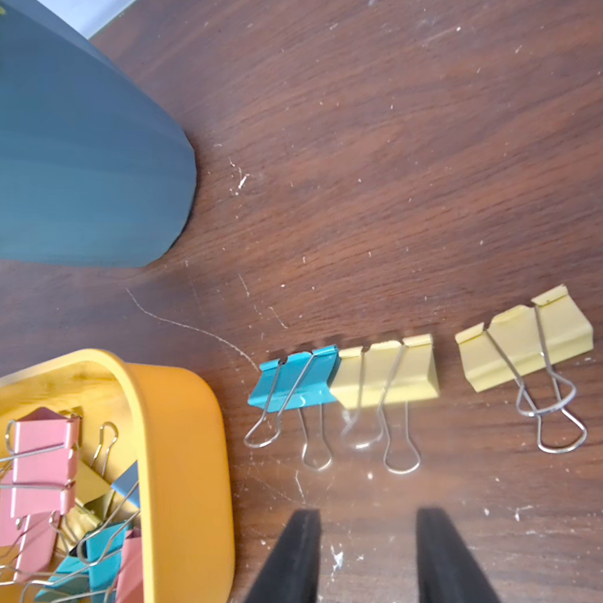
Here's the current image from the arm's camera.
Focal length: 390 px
<question>What lateral correction lines the TCP up with the blue clip at (x=281, y=373)?</question>
<answer>4.1cm to the left</answer>
<question>I'm trying to aim at the yellow binder clip at (x=530, y=337) — tell me the sideways and up/down shift.</question>
<answer>7.3cm to the right, 0.7cm up</answer>
<question>What's the distance to the yellow binder clip at (x=530, y=337) from the camera position?</question>
<answer>16.2cm</answer>
<question>In order to align with the pink clip at (x=42, y=431), should the arm translate left or right?</question>
<answer>left</answer>
<question>Give the along-axis distance from the fingertip plane to the pink clip at (x=42, y=431).</question>
<answer>12.9cm</answer>
